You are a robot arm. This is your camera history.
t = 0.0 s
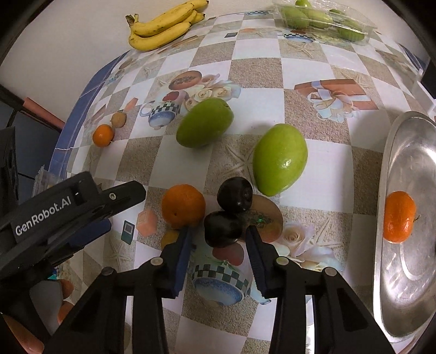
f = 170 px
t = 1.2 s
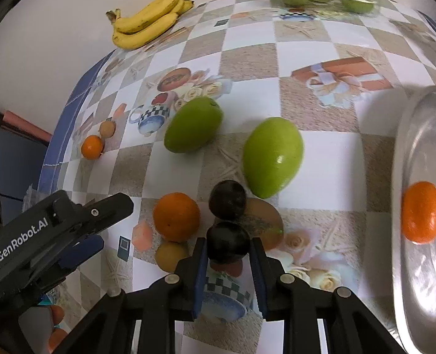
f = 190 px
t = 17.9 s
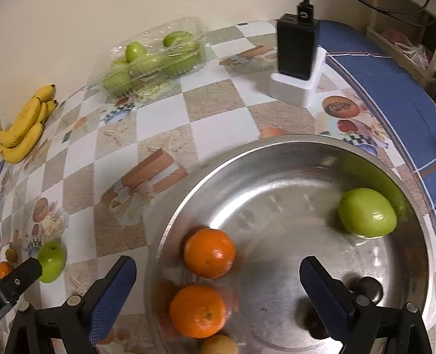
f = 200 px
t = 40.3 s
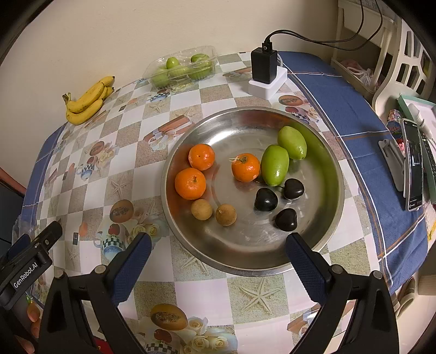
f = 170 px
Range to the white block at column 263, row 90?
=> The camera is 27.5 centimeters from the white block at column 263, row 90.
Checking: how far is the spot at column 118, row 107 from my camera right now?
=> Roughly 37.2 centimeters from the viewpoint.
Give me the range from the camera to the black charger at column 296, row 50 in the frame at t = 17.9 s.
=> Its depth is about 16.2 centimeters.
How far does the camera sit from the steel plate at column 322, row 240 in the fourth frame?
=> Estimated at 14.8 centimeters.
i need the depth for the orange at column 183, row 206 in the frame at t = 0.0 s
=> 12.1 centimeters from the camera.
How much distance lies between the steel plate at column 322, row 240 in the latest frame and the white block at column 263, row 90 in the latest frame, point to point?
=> Estimated: 27.5 centimeters.
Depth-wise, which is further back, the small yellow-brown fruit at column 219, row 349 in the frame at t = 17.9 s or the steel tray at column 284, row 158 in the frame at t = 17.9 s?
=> That would be the steel tray.
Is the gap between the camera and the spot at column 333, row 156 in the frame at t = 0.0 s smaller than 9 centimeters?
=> no
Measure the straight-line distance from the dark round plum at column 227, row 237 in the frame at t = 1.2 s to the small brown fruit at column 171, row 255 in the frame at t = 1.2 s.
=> 4.9 centimeters
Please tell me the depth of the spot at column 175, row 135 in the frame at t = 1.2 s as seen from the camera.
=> The spot at column 175, row 135 in the frame at t = 1.2 s sits about 15.0 centimeters away.
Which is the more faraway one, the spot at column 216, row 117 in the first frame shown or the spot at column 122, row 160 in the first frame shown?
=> It would be the spot at column 122, row 160 in the first frame shown.
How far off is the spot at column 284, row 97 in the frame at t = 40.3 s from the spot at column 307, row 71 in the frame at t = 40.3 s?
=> 17.5 centimeters
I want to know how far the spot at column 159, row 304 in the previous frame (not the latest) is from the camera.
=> About 12.0 centimeters from the camera.
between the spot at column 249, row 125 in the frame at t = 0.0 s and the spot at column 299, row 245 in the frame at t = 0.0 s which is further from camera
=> The spot at column 249, row 125 in the frame at t = 0.0 s, it's more distant.
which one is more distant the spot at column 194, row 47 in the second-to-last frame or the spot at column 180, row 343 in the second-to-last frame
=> The spot at column 194, row 47 in the second-to-last frame, I'd say.
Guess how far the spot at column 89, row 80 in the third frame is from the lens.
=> I'd estimate 24.8 centimeters.
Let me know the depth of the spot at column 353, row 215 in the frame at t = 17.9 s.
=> 12.6 centimeters, roughly.
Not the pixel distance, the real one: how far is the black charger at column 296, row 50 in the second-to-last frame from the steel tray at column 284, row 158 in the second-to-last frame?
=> Best guess: 11.3 centimeters.
